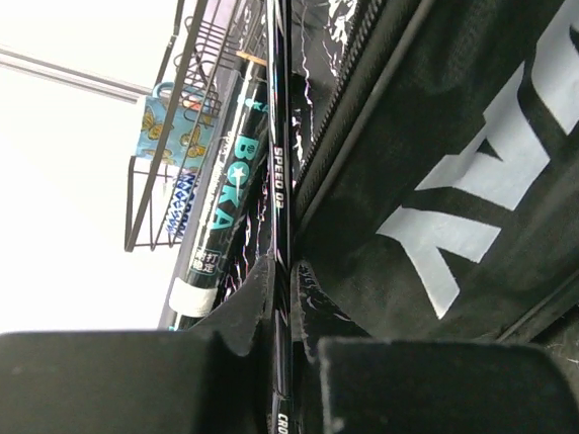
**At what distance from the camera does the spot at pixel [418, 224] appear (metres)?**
0.183

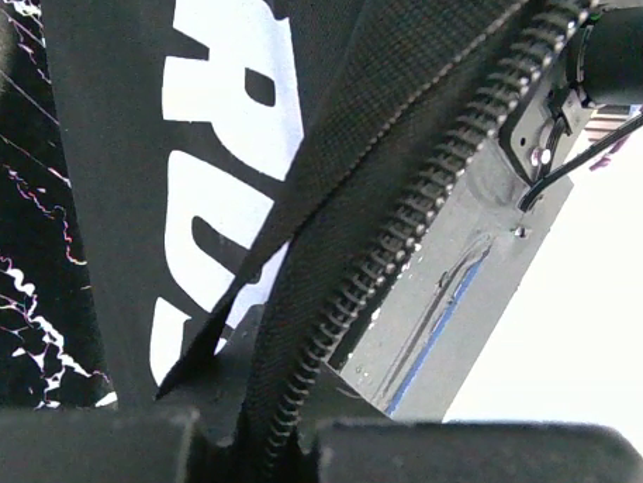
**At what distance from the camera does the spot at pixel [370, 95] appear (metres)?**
0.069

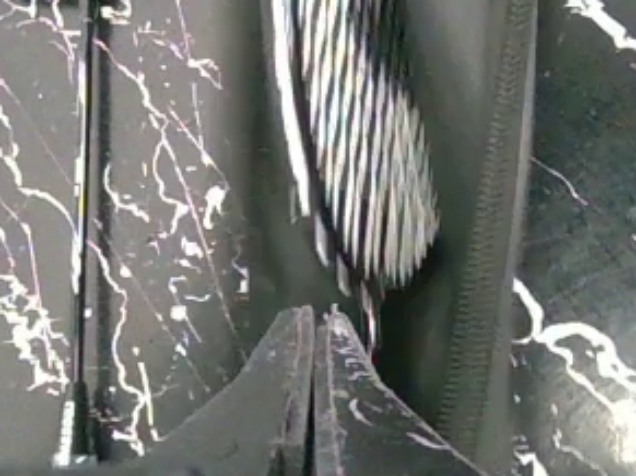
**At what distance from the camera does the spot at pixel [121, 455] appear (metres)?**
0.378

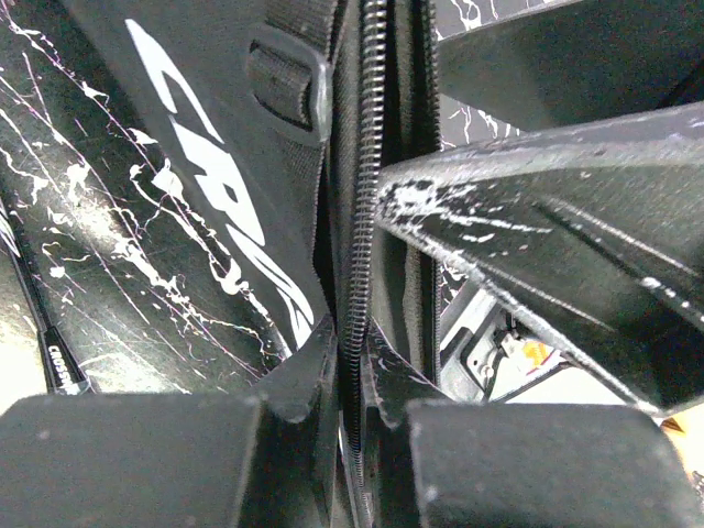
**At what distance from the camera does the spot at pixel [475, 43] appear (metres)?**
0.141

